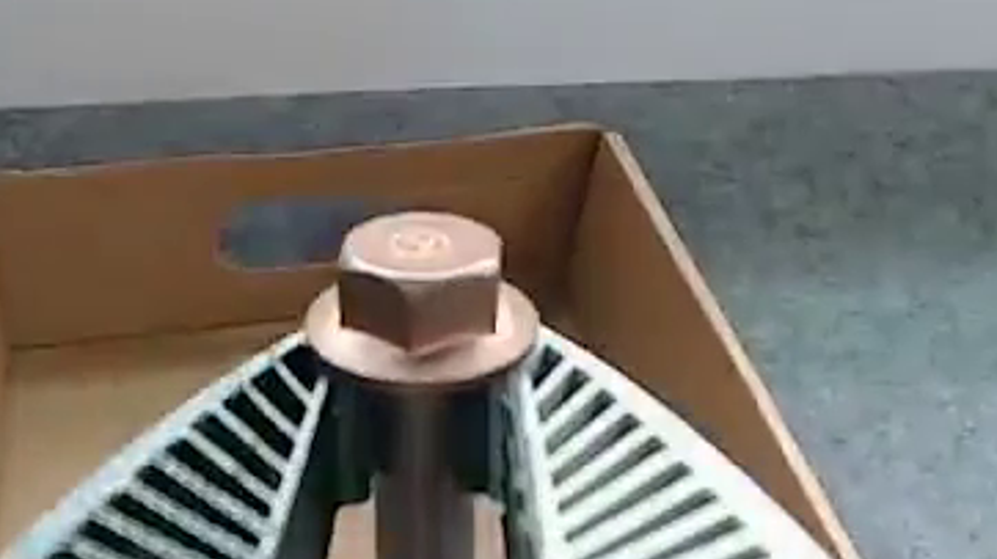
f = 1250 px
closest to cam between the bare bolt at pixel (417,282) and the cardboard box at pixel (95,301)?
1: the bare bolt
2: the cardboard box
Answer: 1
